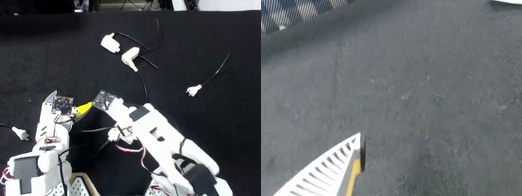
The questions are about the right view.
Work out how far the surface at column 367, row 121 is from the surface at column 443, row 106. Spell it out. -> sixty millimetres
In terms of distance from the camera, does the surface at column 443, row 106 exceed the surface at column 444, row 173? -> yep
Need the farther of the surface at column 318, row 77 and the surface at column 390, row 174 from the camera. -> the surface at column 318, row 77
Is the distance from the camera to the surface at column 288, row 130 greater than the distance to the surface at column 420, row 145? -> yep
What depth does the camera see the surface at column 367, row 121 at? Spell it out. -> one hundred ninety-six millimetres
